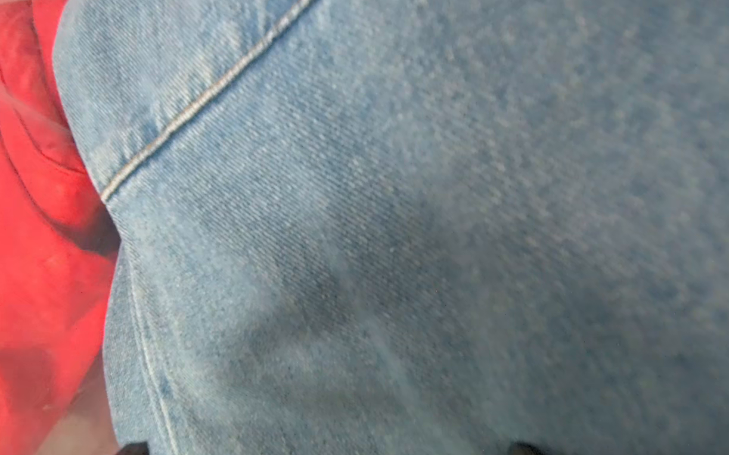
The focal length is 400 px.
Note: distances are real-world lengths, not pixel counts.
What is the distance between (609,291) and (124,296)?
151 millimetres

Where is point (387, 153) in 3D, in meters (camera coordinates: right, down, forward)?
(0.004, -0.015, 0.088)

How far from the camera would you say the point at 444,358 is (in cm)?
9.6

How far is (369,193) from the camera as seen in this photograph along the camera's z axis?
0.298ft

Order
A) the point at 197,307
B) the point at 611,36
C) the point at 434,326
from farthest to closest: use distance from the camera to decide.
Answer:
1. the point at 197,307
2. the point at 434,326
3. the point at 611,36

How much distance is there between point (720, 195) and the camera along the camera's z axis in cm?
7.2

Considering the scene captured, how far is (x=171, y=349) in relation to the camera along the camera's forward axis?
4.89 inches

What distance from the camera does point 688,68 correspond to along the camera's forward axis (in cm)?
7.1

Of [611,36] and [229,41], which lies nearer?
[611,36]

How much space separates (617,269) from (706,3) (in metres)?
0.042

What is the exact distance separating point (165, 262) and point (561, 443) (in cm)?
11.5

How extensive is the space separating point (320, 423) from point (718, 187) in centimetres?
9.9

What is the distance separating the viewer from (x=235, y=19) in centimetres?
9.6

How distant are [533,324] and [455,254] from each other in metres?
0.020

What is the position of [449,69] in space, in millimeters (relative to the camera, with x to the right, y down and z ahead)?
(16, -29, 81)

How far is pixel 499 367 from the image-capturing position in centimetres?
9.2

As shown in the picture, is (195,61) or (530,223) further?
(195,61)

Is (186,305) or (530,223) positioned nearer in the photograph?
(530,223)

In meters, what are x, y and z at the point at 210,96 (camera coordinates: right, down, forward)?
(-0.041, -0.033, 0.104)

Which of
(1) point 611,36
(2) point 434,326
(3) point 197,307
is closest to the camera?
(1) point 611,36

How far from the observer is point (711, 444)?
0.079 meters

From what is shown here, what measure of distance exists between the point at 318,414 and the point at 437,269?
54 mm

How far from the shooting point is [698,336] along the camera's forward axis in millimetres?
77
